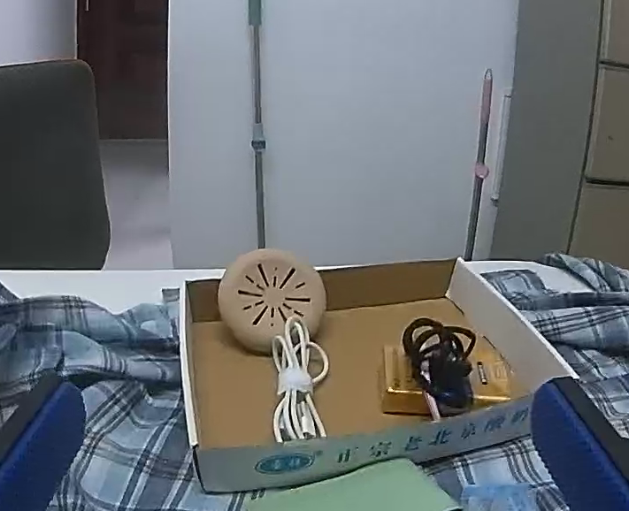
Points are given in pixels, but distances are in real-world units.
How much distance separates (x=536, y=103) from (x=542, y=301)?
971 millimetres

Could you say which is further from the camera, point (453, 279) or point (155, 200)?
point (155, 200)

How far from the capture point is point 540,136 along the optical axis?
1260mm

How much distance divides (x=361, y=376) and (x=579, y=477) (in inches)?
11.94

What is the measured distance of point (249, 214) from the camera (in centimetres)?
153.8

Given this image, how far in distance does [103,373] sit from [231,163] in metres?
1.20

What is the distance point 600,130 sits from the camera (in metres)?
0.99

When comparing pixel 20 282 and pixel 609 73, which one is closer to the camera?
pixel 20 282

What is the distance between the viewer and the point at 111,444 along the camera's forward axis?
0.970 ft

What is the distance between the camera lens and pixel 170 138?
1435 millimetres

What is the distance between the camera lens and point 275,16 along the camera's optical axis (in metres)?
1.32

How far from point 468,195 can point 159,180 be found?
2306mm

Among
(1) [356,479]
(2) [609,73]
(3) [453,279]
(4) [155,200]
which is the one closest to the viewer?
(1) [356,479]

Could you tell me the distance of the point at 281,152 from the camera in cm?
147.0

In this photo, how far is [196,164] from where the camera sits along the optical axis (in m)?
1.47

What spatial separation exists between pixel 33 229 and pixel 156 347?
818 millimetres

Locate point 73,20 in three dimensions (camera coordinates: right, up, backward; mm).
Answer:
(-1845, 1775, -3583)

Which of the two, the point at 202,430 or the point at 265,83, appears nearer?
the point at 202,430

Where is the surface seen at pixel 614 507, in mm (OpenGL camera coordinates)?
(49, -42, -73)

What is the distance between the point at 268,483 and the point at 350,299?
206 millimetres

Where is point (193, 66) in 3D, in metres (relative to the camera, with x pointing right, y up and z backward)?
(-0.323, 0.500, -1.359)

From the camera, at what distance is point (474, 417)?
0.977ft

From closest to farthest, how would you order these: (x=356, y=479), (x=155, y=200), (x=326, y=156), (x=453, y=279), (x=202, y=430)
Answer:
(x=356, y=479) → (x=202, y=430) → (x=453, y=279) → (x=326, y=156) → (x=155, y=200)
